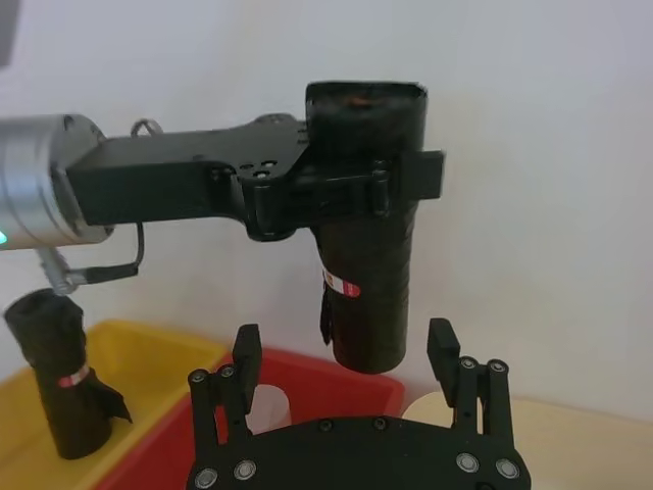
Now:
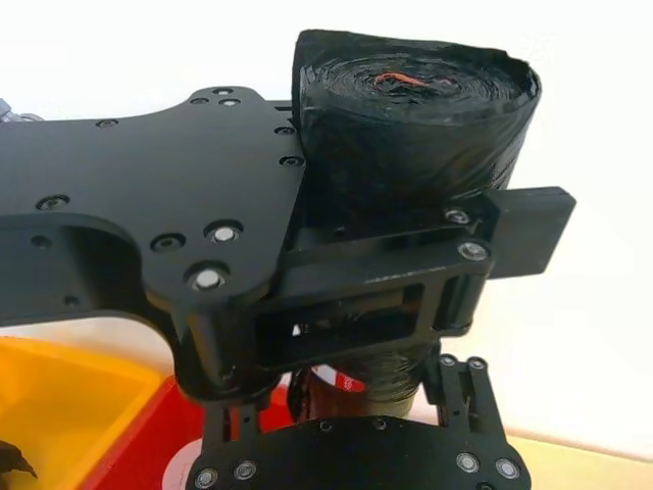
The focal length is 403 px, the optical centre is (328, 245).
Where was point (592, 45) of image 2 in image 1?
[531, 76]
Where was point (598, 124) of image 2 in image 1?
[545, 130]
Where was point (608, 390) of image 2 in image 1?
[590, 352]
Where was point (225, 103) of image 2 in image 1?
[274, 121]
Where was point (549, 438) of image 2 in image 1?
[546, 401]
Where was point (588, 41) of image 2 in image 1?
[528, 74]
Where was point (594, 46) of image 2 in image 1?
[533, 77]
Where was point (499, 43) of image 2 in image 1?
[468, 79]
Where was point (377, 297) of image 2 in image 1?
[344, 193]
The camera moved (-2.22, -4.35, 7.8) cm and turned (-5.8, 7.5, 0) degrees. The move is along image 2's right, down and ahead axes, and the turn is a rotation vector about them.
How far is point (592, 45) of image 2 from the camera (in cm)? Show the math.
Same point in image 1: (531, 76)
Lens distortion: small
Without the rotation = (531, 76) rotated by (5.8, -7.5, 0) degrees = (476, 37)
Parallax in x = 476 - 592 = -116 px
Pixels from centre = 476 - 328 = 148 px
Depth = (focal length · move right - pixels from centre · move ahead) / parallax = (403 · (-2.22) - 148 · 7.8) / (-116) = (-894.66 - 1154.4) / (-116) = -2049.06 / (-116) = 17.7 cm
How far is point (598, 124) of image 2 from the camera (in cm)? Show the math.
Same point in image 1: (545, 130)
Lens distortion: small
Without the rotation = (545, 130) rotated by (5.8, -7.5, 0) degrees = (487, 93)
Parallax in x = 487 - 598 = -111 px
Pixels from centre = 487 - 328 = 159 px
Depth = (focal length · move right - pixels from centre · move ahead) / parallax = (403 · (-2.22) - 159 · 7.8) / (-111) = (-894.66 - 1240.2) / (-111) = -2134.86 / (-111) = 19.2 cm
